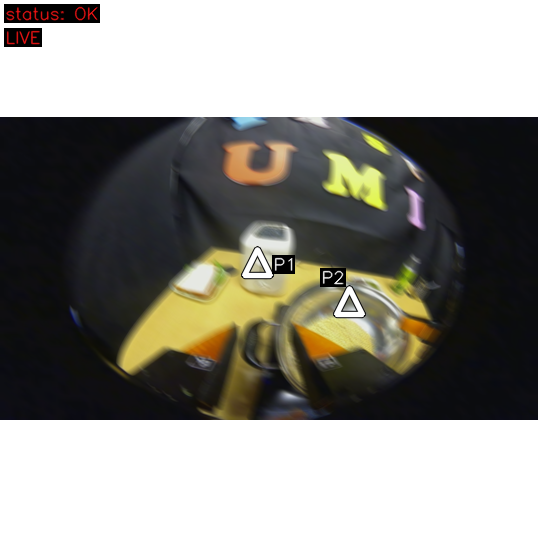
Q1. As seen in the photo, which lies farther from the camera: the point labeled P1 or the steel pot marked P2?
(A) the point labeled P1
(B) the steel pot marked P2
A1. (A)

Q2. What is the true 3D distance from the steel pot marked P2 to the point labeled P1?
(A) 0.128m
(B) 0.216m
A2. (B)

